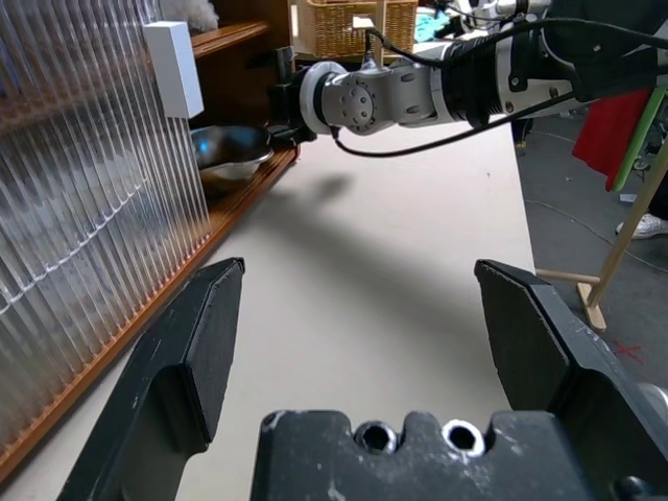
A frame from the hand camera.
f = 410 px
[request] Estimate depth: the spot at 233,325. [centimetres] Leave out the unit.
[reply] 9.9
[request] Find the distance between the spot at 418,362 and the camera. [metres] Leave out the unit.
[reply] 0.270
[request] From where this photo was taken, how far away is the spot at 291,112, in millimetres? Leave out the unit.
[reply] 425
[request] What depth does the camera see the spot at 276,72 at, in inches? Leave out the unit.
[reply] 16.9
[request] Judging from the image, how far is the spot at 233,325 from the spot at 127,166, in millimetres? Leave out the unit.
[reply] 209
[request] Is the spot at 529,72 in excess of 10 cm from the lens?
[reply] yes
